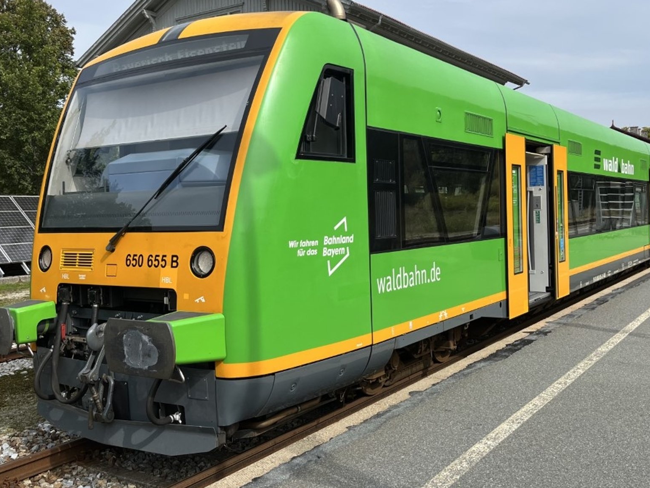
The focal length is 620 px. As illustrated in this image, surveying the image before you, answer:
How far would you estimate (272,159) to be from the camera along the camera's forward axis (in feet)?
12.9

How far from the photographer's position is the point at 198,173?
408 cm

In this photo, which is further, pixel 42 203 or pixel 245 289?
pixel 42 203

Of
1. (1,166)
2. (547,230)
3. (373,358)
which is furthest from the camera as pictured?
(1,166)

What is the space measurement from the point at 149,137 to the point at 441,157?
261 centimetres

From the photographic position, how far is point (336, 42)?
4476mm

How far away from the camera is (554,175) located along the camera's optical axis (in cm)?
857

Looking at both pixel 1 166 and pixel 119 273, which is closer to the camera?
pixel 119 273

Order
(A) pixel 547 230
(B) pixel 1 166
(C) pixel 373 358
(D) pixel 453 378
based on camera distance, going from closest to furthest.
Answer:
(C) pixel 373 358 < (D) pixel 453 378 < (A) pixel 547 230 < (B) pixel 1 166

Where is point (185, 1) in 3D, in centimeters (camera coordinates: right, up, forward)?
(-459, 800, 2073)

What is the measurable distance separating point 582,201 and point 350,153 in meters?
6.70

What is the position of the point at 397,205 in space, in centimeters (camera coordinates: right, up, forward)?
(60, 31, 506)

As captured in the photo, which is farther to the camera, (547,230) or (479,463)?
(547,230)

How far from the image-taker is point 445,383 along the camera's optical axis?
238 inches

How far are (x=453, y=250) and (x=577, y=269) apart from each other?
15.0ft

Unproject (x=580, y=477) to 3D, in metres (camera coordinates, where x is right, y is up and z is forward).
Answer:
(1.62, -1.48, 3.89)

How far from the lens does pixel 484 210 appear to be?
6560 millimetres

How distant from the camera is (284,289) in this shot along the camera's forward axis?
13.0ft

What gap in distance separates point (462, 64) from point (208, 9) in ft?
27.7

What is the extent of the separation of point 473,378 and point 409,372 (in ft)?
2.11

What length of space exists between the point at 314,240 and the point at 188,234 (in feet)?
2.70

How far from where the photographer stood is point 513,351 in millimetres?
7279

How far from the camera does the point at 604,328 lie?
8.30 m
